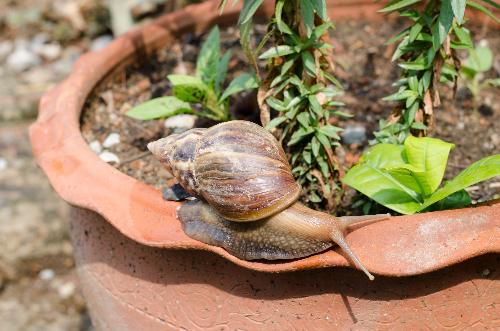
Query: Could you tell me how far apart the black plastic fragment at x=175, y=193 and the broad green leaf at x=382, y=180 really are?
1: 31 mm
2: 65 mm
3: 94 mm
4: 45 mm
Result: 3
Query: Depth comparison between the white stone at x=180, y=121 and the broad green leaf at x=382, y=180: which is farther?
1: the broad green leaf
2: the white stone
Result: 2
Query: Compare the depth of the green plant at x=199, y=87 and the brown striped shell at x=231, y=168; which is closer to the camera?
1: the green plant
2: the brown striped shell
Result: 2
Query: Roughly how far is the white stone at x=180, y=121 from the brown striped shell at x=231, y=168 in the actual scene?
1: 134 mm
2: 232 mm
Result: 1
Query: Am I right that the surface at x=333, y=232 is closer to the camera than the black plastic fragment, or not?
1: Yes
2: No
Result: 1
